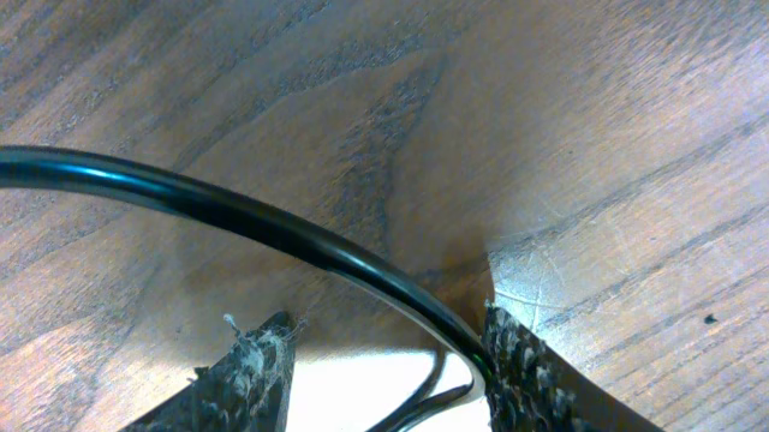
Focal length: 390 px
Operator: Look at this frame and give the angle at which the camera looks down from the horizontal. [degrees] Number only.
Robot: 74
